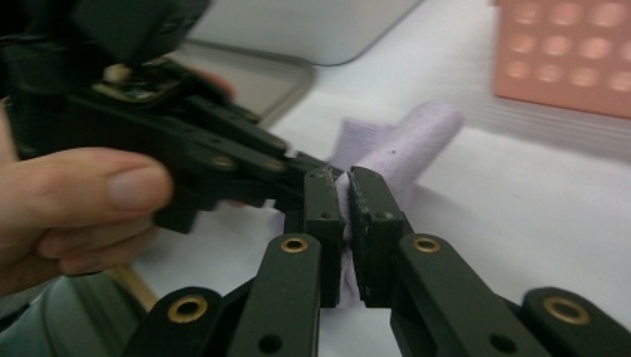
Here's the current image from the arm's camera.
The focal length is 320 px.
Question: Could you estimate how far point (247, 97) is from the camera?
(A) 0.276 metres
(B) 0.129 metres
Answer: (A)

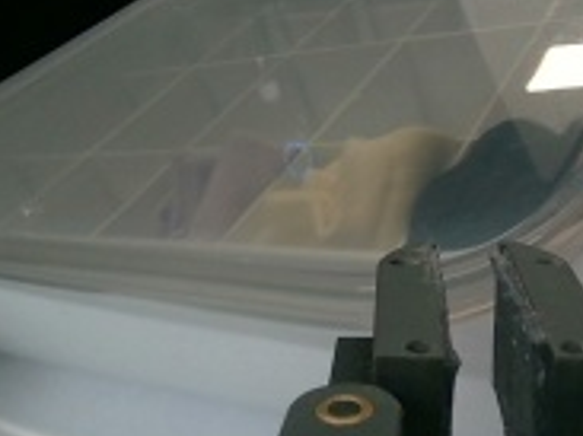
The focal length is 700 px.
Question: Could you estimate how far point (74, 192) is from the camera?
(A) 0.312 metres
(B) 0.173 metres
Answer: (A)

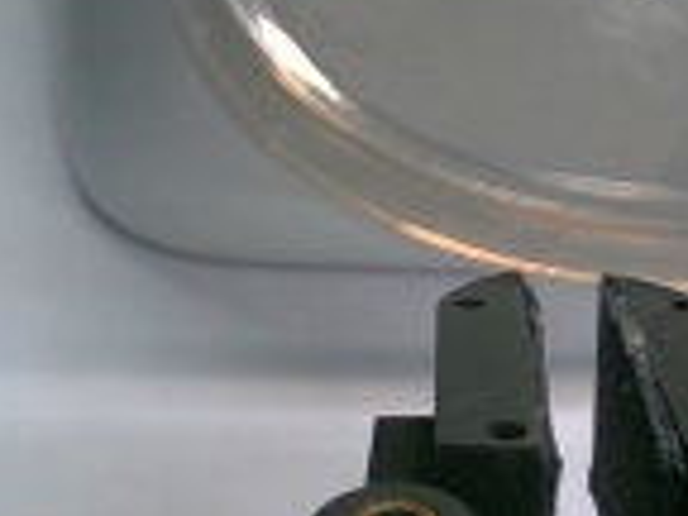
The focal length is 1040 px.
Question: Could you estimate how far point (365, 408) is from the camera?
(A) 0.549 metres
(B) 0.328 metres
(C) 0.117 metres
(D) 0.196 metres
Answer: (D)

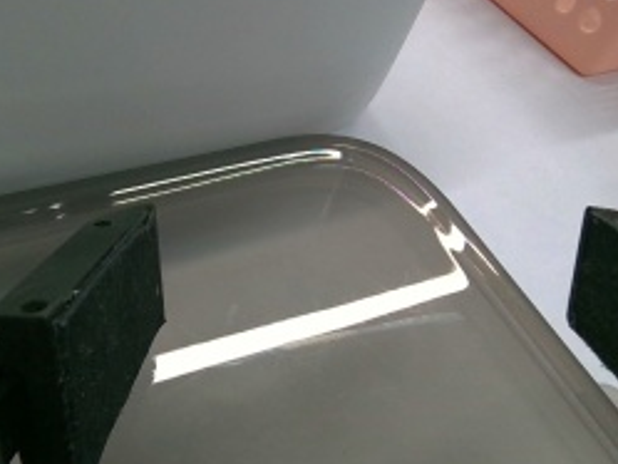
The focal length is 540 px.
Question: Could you estimate how far point (343, 120) is from the camera?
(A) 0.175 metres
(B) 0.109 metres
Answer: (A)

